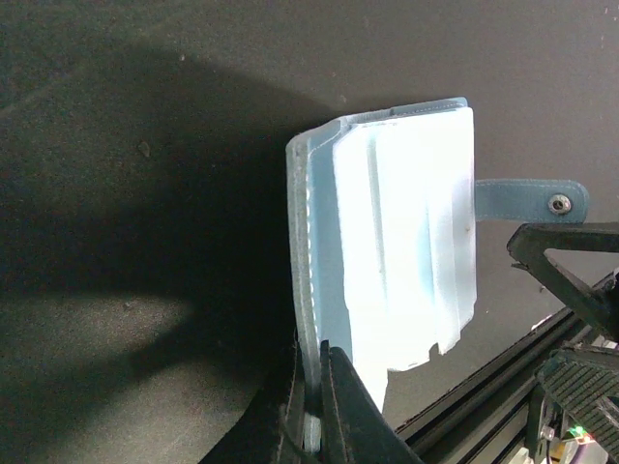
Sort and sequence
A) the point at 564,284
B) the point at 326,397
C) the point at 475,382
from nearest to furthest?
the point at 326,397, the point at 564,284, the point at 475,382

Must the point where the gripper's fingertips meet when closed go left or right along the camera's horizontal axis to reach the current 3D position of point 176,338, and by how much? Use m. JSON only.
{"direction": "left", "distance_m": 0.036}

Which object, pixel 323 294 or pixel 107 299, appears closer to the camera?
pixel 107 299

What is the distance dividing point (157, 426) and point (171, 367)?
16mm

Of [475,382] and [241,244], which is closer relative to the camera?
[241,244]

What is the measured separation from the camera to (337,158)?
0.382ft

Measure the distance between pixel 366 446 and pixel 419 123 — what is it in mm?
119

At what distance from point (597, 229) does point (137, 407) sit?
0.181 metres

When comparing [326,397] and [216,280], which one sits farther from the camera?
[216,280]

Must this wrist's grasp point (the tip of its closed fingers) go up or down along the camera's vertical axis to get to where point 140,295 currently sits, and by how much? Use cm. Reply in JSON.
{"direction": "up", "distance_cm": 1.8}

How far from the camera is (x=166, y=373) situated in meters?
0.099

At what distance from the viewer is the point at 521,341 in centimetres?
28.4

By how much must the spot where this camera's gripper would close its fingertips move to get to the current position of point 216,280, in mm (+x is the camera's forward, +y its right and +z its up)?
(10, -27, 20)

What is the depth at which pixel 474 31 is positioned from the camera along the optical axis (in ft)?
0.579

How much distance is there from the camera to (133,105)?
0.281ft

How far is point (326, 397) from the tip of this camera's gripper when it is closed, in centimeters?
2.9

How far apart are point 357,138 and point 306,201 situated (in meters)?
0.038

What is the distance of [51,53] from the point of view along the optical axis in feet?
0.244

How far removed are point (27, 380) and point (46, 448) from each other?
1.7 centimetres

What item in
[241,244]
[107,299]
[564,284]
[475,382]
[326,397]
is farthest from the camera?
[475,382]

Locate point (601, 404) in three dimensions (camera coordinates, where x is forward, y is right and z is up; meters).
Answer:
(0.119, 0.092, -0.053)

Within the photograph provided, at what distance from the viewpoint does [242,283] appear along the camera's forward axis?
0.365ft

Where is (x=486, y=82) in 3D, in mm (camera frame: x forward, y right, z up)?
(190, 89, 77)

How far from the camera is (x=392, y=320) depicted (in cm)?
14.5

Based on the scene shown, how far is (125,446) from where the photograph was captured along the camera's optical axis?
3.73 inches

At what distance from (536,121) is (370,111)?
6.36 inches

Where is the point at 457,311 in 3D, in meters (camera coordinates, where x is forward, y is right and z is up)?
(0.177, 0.069, -0.036)
